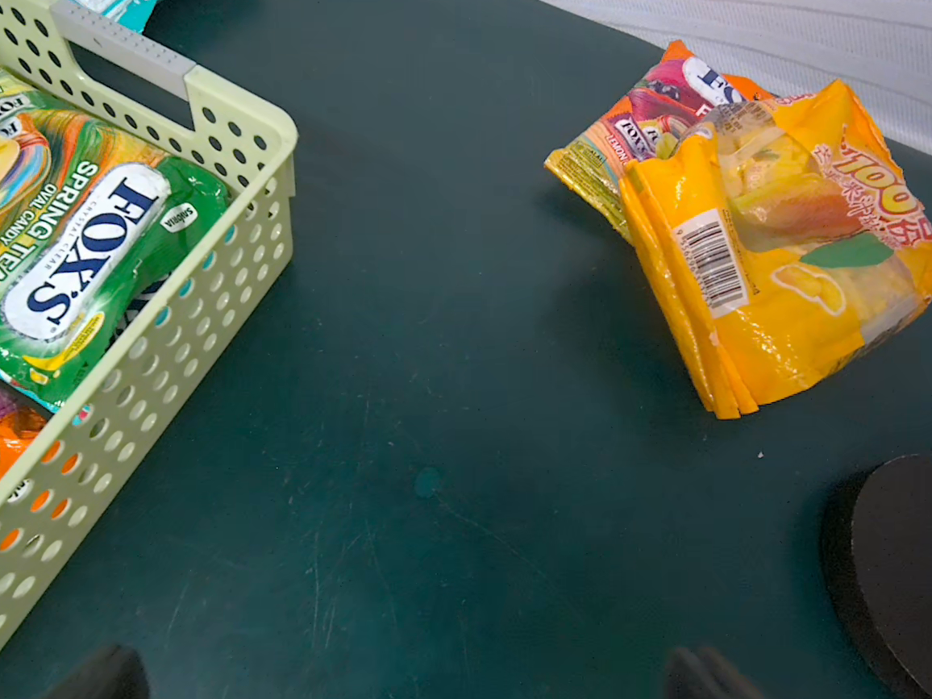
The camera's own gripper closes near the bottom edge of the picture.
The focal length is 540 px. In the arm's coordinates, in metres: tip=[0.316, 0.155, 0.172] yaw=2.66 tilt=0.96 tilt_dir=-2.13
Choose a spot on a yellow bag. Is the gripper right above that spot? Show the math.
Yellow bag: at (794, 256)
Going straight down, the gripper lands at: (355, 684)
Error right in the picture: about 0.216 m
Error up in the picture: about 0.184 m
Picture right, in the arm's axes = (cos(yaw), sin(yaw)) = (cos(2.66), sin(2.66)) = (-0.886, 0.463)
Picture up, in the arm's axes = (-sin(yaw), cos(yaw)) = (-0.463, -0.886)
Move = error right * picture right + error up * picture up = 0.216 * (-0.886, 0.463) + 0.184 * (-0.463, -0.886) = (-0.277, -0.063) m
Target = tip + move = (0.316, 0.155) + (-0.277, -0.063) = (0.039, 0.092) m
Length of the move = sqrt((-0.277)^2 + (-0.063)^2) = 0.284 m
Lined up (within 0.02 m)? 0.284 >= 0.02, so no
